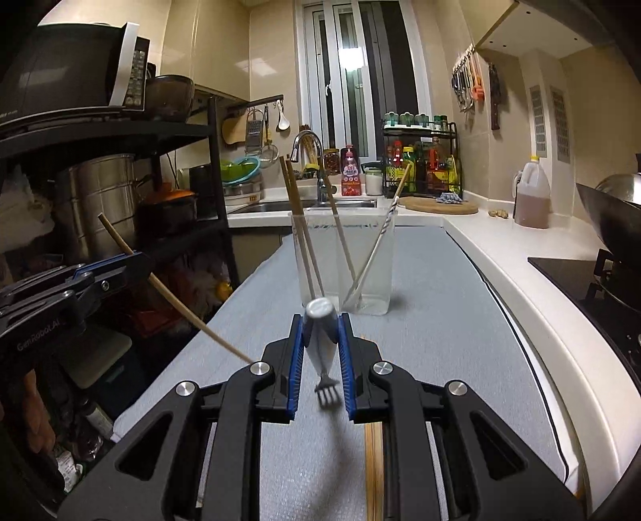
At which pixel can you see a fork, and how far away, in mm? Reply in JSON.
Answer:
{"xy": [321, 341], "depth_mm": 115}

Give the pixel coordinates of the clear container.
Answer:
[345, 265]

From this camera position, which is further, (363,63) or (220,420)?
(363,63)

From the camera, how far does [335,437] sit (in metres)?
0.182

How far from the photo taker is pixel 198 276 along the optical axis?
3.080 feet

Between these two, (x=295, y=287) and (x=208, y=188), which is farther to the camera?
(x=208, y=188)

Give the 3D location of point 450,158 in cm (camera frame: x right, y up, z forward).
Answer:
(64.9, 52.2, 102.6)

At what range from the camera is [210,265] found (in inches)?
39.02

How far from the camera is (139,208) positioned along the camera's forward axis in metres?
0.589

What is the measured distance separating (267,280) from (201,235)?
17.03 inches

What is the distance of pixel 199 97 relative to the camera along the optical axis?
104.4cm

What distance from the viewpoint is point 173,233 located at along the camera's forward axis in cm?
74.1

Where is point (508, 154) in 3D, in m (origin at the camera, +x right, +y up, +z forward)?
(0.722, 0.416, 0.669)

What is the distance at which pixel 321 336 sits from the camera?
0.369 ft

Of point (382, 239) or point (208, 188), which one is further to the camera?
point (208, 188)

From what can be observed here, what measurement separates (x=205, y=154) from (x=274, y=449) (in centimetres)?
146.9

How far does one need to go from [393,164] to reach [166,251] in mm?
1044

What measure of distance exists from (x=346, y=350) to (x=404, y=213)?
790 mm

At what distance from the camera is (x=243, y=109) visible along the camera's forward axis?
1.277 meters
